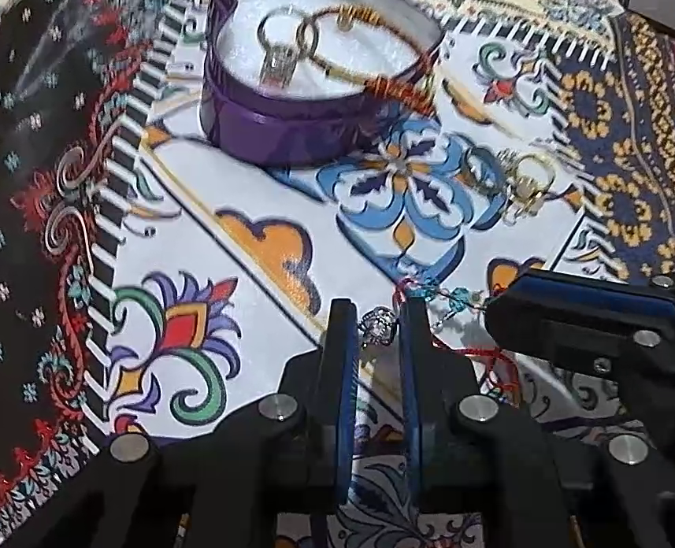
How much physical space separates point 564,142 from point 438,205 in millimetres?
107

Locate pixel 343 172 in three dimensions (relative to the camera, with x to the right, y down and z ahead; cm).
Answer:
(0.2, -3.7, 17.4)

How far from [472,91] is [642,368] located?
0.559ft

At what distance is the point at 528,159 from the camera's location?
0.207 meters

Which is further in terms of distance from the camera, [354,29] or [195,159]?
[354,29]

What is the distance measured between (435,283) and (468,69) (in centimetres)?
13.3

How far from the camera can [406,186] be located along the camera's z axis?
0.581 ft

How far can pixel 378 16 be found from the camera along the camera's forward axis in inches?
6.99

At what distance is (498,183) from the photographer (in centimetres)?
19.5

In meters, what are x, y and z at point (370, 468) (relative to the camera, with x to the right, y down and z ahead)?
(0.008, 0.054, 0.126)

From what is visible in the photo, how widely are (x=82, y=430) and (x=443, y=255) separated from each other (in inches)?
5.28

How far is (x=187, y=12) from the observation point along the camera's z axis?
19.4 centimetres

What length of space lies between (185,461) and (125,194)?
0.105 meters

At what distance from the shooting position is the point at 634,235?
0.206 metres

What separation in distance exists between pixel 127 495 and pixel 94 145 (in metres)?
0.138

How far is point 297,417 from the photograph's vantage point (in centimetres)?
8.2

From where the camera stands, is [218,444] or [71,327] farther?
[71,327]

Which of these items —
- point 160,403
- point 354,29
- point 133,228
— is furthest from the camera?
point 354,29

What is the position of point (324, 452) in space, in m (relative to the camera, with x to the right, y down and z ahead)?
(-0.003, 0.031, 0.079)

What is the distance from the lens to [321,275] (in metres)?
0.146

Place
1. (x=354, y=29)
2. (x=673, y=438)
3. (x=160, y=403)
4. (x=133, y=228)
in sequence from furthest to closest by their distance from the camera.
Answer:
(x=354, y=29) > (x=133, y=228) > (x=160, y=403) > (x=673, y=438)

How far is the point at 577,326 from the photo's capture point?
116 millimetres
